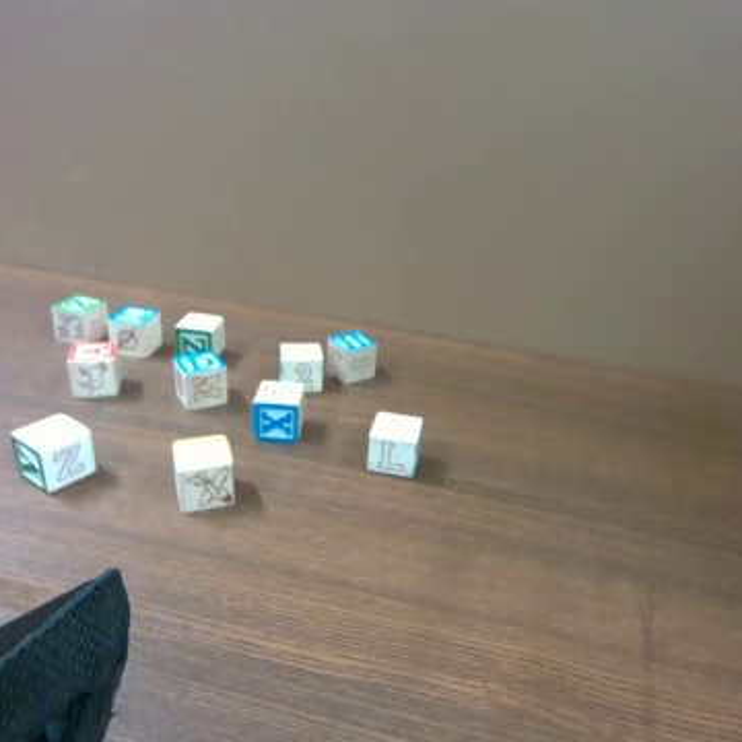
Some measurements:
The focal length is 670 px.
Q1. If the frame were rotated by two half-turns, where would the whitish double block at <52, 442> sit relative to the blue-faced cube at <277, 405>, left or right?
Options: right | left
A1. left

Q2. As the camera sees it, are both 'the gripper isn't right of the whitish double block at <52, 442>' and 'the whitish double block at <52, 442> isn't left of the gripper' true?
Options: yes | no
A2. no

